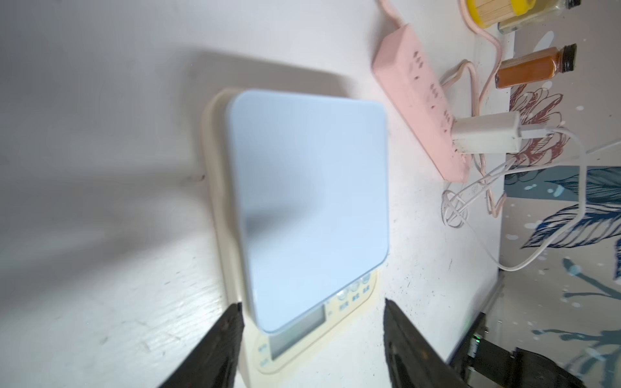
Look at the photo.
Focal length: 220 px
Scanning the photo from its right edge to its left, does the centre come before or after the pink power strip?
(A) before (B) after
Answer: B
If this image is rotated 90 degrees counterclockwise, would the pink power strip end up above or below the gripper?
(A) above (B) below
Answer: A
